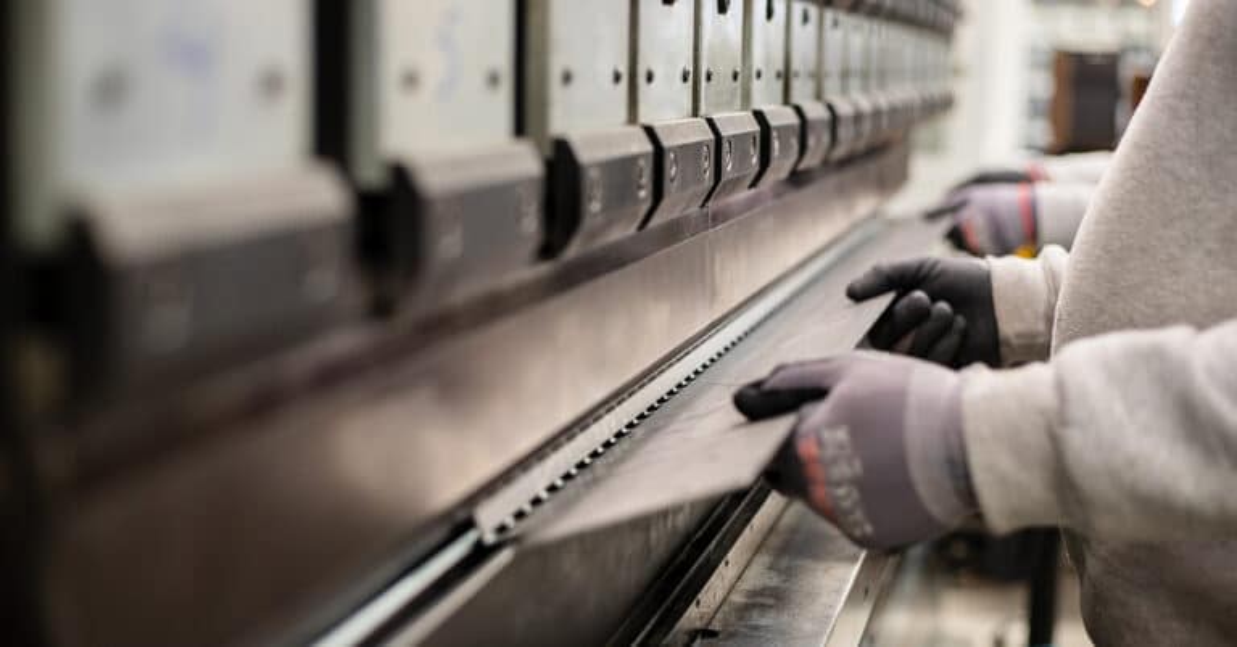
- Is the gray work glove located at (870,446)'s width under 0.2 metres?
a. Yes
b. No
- a. Yes
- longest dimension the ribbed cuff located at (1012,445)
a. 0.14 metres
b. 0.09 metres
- b. 0.09 metres
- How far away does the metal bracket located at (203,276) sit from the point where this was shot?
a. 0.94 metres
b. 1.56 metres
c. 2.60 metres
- a. 0.94 metres
